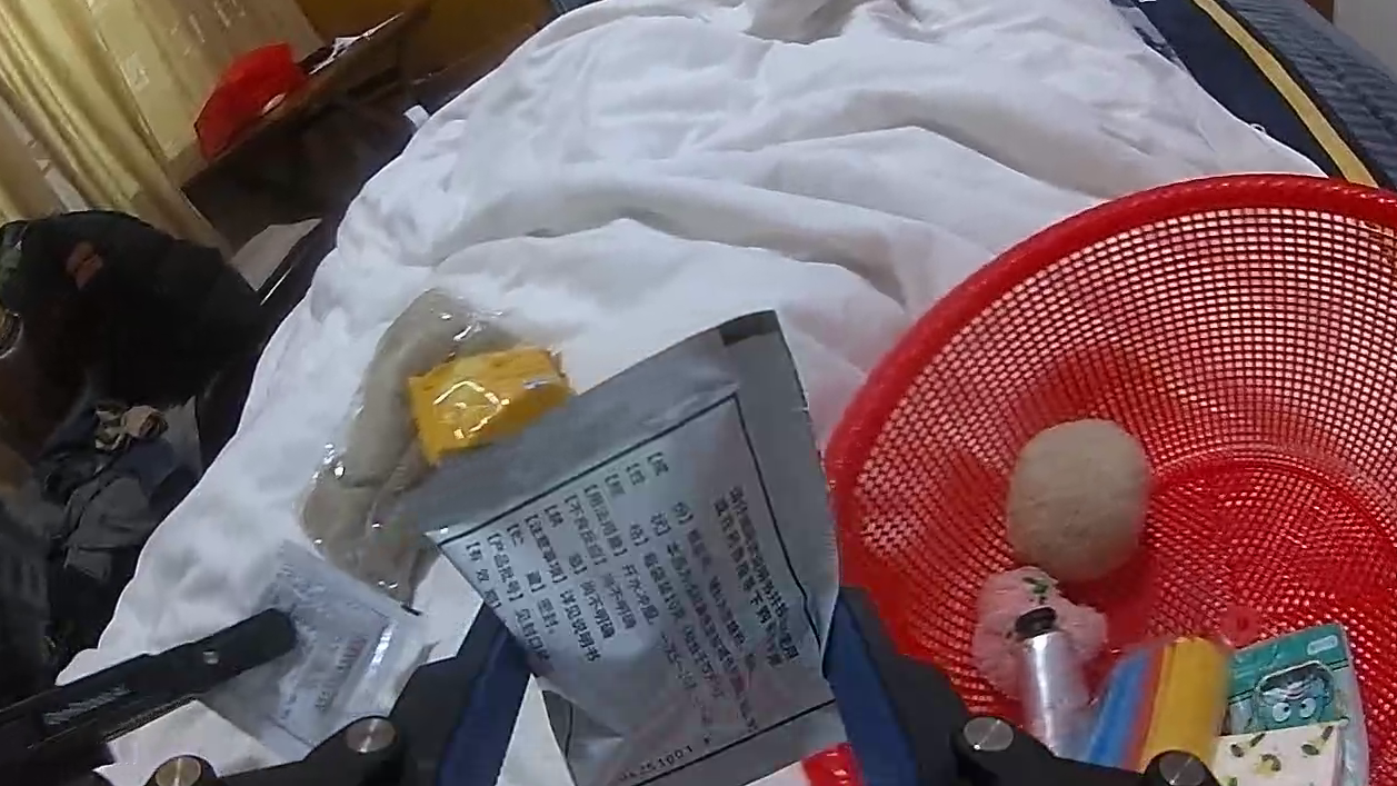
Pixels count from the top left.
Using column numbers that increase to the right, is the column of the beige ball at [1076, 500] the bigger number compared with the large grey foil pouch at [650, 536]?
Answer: yes
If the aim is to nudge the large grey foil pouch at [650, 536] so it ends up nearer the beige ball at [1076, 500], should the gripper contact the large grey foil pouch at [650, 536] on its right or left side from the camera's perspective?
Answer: left
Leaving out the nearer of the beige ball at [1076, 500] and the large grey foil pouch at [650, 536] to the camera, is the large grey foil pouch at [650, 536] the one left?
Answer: no
